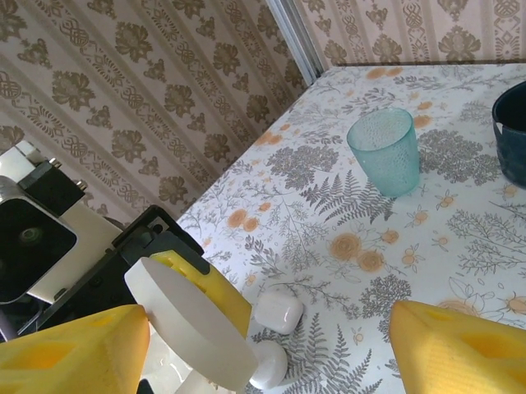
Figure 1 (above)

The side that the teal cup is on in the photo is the right.
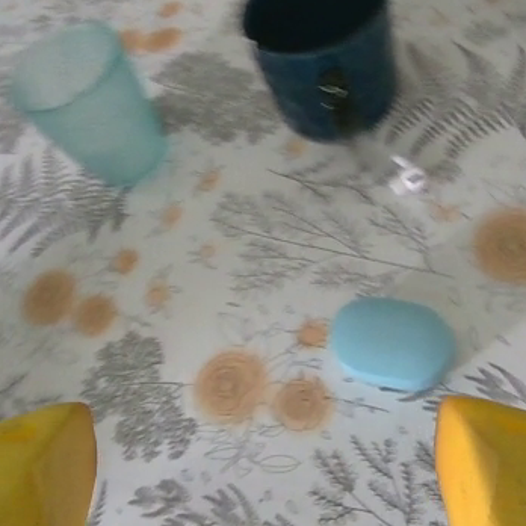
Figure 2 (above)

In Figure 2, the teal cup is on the left.
